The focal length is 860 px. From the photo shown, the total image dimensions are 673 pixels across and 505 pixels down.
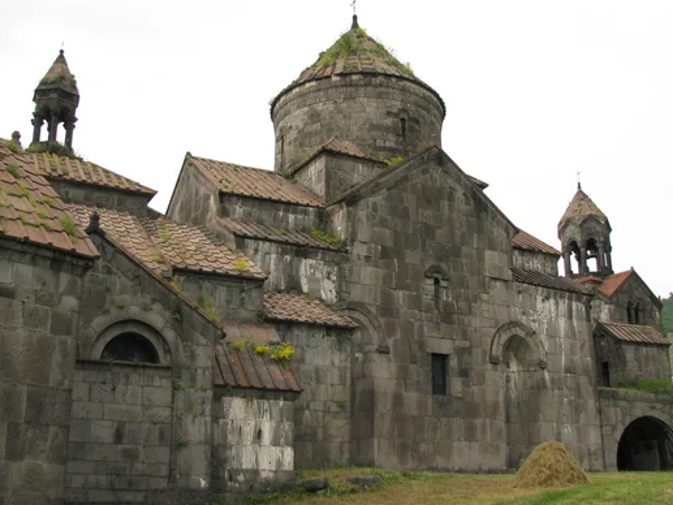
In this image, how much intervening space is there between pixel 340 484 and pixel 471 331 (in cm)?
535

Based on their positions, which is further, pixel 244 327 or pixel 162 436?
pixel 244 327

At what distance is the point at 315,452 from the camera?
13.6 m

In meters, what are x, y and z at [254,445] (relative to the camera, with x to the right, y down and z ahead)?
(-1.14, 2.69, 11.93)

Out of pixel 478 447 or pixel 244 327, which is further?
pixel 478 447

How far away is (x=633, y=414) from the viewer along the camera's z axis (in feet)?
59.9

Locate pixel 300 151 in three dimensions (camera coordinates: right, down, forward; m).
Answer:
(-0.83, -2.31, 19.66)

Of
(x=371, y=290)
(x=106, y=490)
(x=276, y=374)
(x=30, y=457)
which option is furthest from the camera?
(x=371, y=290)

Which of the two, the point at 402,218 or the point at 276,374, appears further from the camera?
the point at 402,218

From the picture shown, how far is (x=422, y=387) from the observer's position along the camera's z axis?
50.7 feet

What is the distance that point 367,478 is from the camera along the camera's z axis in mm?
12337

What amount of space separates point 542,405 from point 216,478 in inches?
310

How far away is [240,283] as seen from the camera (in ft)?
44.6

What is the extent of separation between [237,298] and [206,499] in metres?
3.38

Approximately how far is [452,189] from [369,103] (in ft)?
11.5

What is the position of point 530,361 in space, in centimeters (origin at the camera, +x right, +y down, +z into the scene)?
(389, 218, 1715)

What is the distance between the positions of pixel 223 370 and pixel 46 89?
8.07m

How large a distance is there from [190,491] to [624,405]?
35.0 ft

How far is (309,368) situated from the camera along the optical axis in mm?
13933

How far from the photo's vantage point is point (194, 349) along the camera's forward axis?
1178 cm

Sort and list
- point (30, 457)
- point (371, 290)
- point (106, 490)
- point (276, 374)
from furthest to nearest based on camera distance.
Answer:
point (371, 290)
point (276, 374)
point (106, 490)
point (30, 457)

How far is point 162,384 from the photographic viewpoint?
37.5 feet

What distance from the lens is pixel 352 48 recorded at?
20.7 metres
